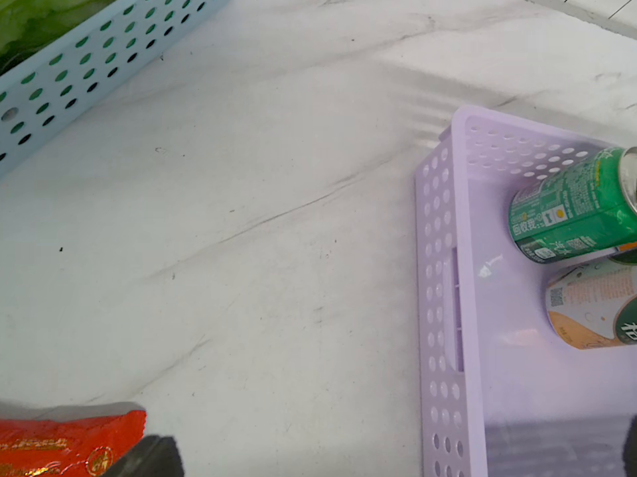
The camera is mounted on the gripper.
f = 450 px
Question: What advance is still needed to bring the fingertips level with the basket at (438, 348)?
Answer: 15.6 centimetres

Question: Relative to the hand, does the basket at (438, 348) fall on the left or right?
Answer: right

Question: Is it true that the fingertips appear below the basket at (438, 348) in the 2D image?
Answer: yes

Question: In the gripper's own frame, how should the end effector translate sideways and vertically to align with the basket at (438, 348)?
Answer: 4.1 centimetres to the right / 12.7 centimetres down

